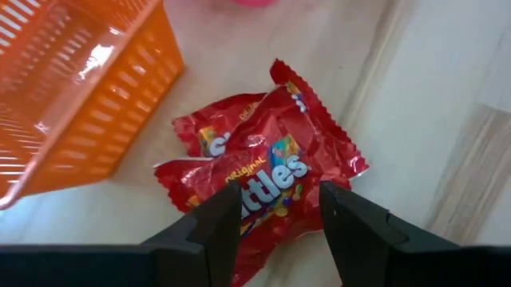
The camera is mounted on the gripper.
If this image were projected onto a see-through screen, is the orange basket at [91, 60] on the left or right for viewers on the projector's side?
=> Left
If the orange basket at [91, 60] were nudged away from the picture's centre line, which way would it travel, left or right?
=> Left
